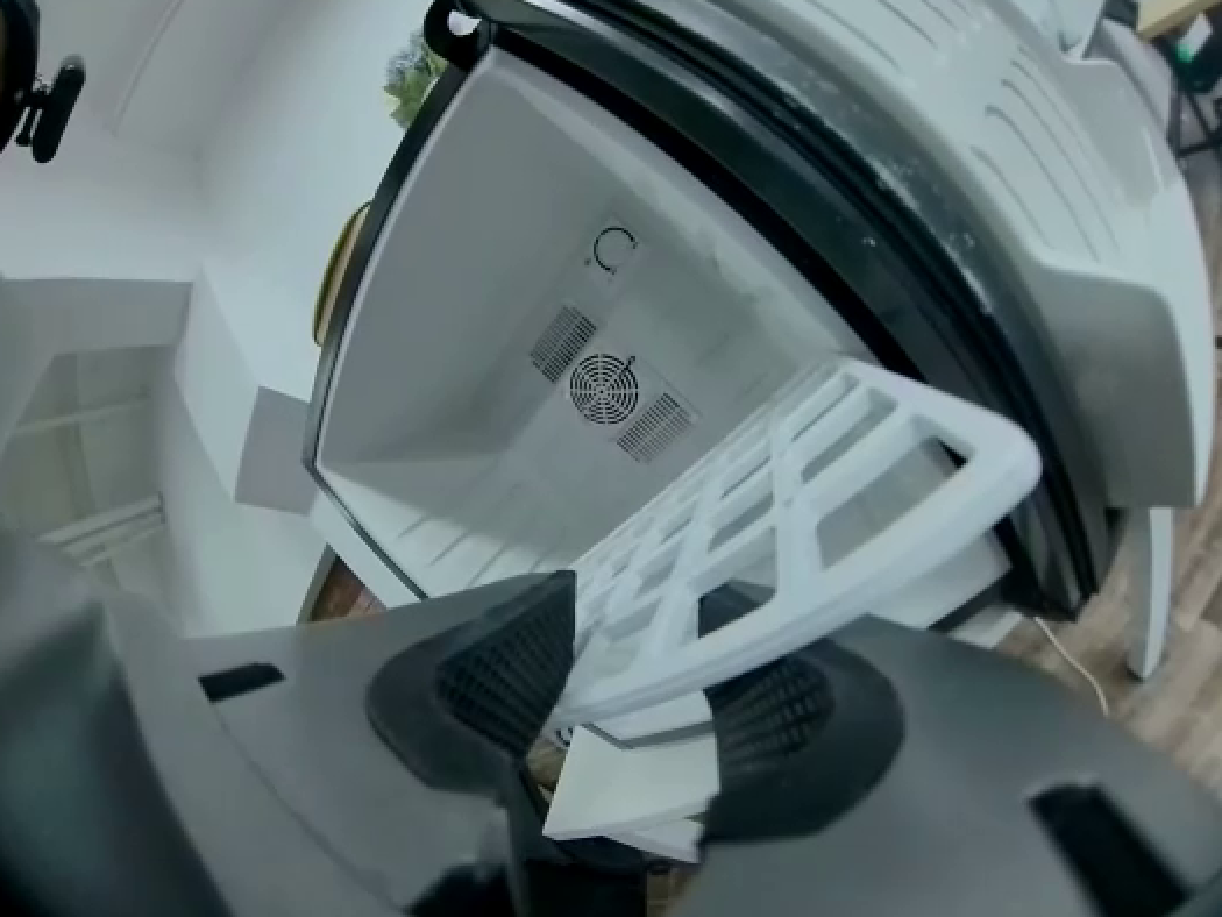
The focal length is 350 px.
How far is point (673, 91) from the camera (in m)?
0.09
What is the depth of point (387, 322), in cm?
22.1
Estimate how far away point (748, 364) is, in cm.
34.1
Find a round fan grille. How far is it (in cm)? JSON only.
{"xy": [601, 380], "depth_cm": 38.0}
